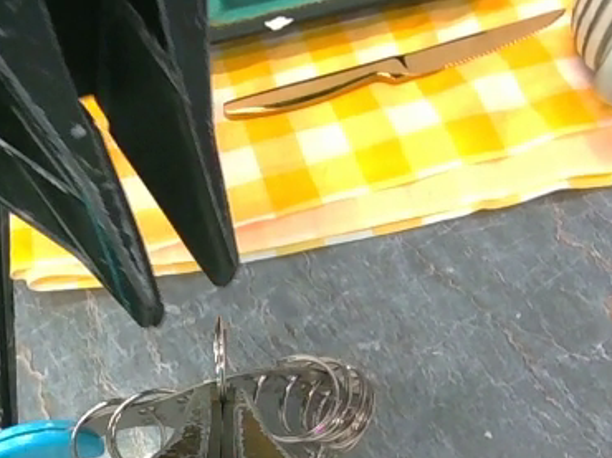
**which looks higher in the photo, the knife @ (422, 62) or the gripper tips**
The knife @ (422, 62)

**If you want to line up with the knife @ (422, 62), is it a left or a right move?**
Right

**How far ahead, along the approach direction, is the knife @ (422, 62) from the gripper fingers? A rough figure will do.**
11 in

